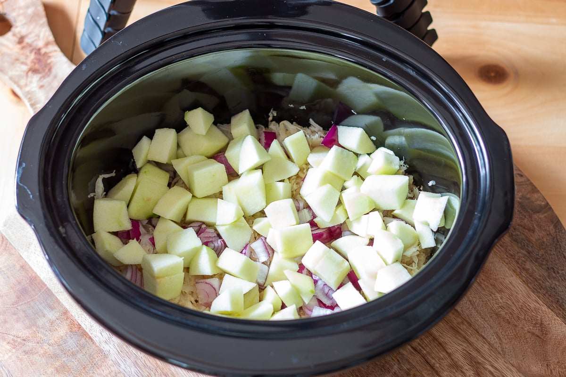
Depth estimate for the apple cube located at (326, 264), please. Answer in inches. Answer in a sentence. The camera sees the apple cube located at (326, 264) at a depth of 18.0 in.
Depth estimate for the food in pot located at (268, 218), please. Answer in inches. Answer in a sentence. The camera sees the food in pot located at (268, 218) at a depth of 18.8 in.
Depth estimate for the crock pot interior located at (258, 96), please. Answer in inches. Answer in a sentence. The camera sees the crock pot interior located at (258, 96) at a depth of 20.4 in.
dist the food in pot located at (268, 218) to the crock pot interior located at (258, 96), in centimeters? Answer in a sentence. The direct distance between the food in pot located at (268, 218) and the crock pot interior located at (258, 96) works out to 9.2 cm.
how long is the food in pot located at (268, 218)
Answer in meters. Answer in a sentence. The actual length of the food in pot located at (268, 218) is close to 0.227 m.
